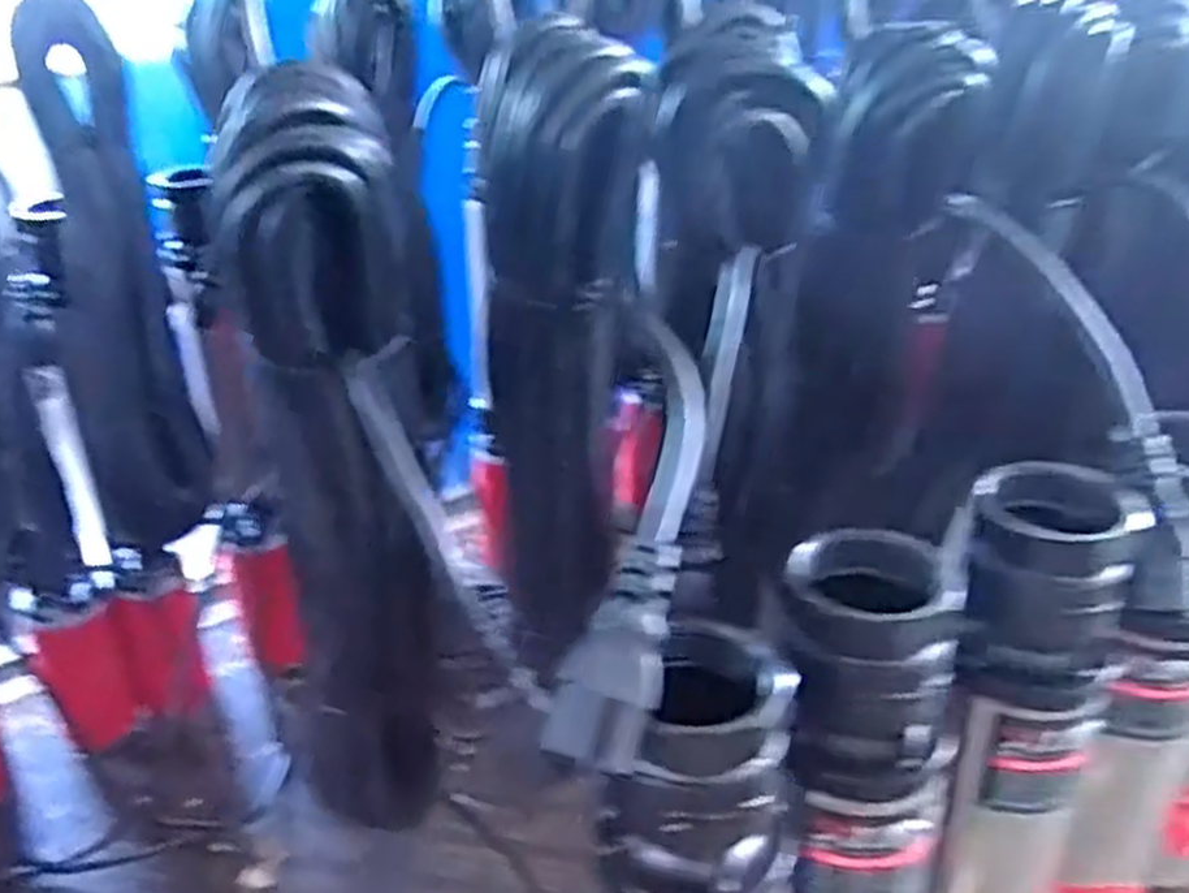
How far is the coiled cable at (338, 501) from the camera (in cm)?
39.8
